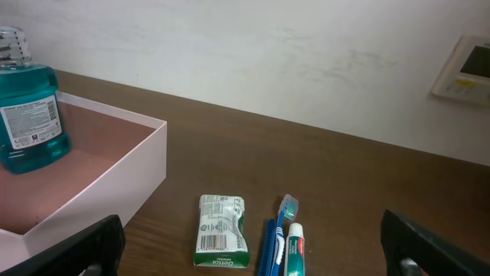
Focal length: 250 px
Q1. Estimate the distance from the fingertips to the green soap packet. In millimeters, please.
A1. 167 millimeters

Q2. Side offset from my fingertips to the bottle seen at (34, 139) in millimeters?
A2. Left by 265 millimeters

Q3. So how far away from us is the toothbrush seen at (289, 204) in this picture in millimeters?
A3. 343 millimeters

Q4. Give the along-axis distance from the fingertip plane to the bottle seen at (34, 139). In millimeters, please.
A4. 209 millimeters

Q5. how far is the toothbrush seen at (289, 204) off the gripper centerline, left or right in millimeters?
A5. Right by 63 millimeters

